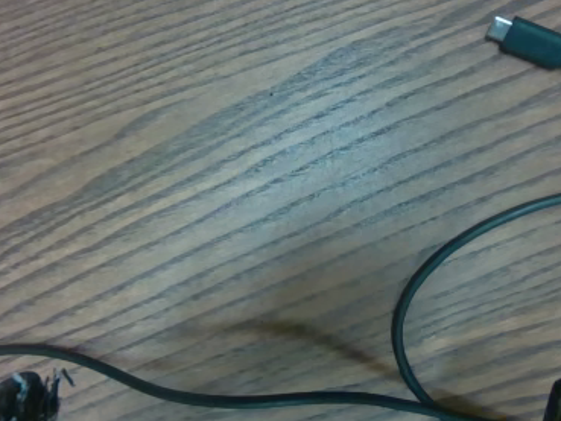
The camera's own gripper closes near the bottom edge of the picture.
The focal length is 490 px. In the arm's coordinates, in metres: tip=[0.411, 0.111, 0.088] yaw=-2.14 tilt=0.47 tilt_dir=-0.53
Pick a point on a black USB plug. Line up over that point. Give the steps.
Black USB plug: at (526, 40)
Spot straight below the gripper: (313, 322)
Gap right in the picture ≈ 0.081 m
Gap up in the picture ≈ 0.107 m
Picture right, in the arm's axes = (cos(yaw), sin(yaw)) = (cos(-2.14), sin(-2.14)) = (-0.539, -0.842)
Picture up, in the arm's axes = (-sin(yaw), cos(yaw)) = (0.842, -0.539)
Move = gap right × picture right + gap up × picture up = 0.081 × (-0.539, -0.842) + 0.107 × (0.842, -0.539) = (0.046, -0.126) m
New position = tip + move = (0.411, 0.111) + (0.046, -0.126) = (0.457, -0.015) m
Length of the move = √(0.046² + (-0.126)²) = 0.134 m
Lined up before moving (within 0.02 m)? 0.134 ≥ 0.02, so no
